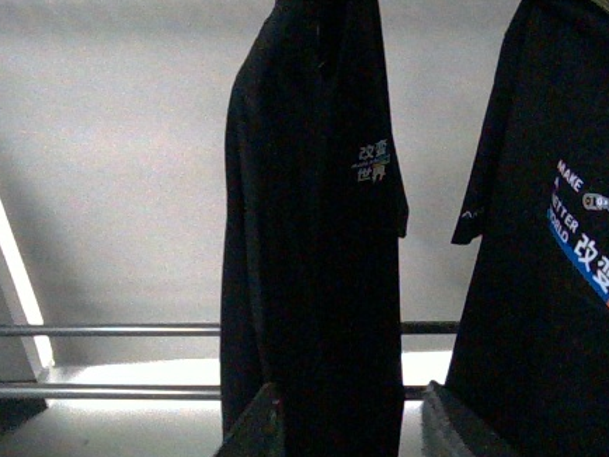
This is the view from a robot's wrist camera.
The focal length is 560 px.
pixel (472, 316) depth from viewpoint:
75.1 cm
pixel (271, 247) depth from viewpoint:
30.0 cm
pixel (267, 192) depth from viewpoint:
29.3 cm
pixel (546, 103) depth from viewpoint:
60.7 cm
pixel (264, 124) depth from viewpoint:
28.5 cm
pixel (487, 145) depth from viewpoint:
70.2 cm
